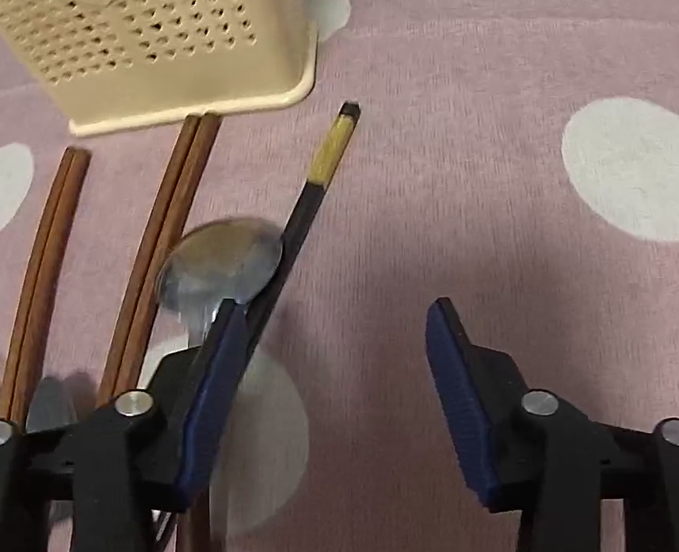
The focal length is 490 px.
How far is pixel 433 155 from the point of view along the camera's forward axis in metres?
0.177

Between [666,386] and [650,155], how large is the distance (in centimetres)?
8.9

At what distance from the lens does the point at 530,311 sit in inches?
5.74

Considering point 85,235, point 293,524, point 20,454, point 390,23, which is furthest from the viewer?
point 390,23

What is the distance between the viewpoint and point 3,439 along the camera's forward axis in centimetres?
6.8

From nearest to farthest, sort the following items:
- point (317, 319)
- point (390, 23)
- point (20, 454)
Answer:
point (20, 454) → point (317, 319) → point (390, 23)

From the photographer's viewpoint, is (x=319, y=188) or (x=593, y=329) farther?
(x=319, y=188)

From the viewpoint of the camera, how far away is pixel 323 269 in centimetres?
16.5

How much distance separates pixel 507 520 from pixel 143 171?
194 millimetres

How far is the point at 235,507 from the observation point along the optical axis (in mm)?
136

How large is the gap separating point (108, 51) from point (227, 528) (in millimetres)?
189

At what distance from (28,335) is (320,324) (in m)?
0.118

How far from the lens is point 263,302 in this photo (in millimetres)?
160

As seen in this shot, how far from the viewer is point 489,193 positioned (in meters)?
0.166

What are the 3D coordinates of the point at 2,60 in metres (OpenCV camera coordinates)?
(-0.262, -0.152, 0.282)

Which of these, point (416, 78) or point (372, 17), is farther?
point (372, 17)

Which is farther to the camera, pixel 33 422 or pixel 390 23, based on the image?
pixel 390 23

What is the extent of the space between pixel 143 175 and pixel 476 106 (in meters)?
0.145

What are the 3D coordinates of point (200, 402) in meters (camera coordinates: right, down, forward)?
(-0.025, 0.024, 0.086)

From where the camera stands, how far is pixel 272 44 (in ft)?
0.567

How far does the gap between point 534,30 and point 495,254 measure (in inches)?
4.76

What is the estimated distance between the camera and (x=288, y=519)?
0.435 ft

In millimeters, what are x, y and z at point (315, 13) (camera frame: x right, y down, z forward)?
(-12, -135, 226)
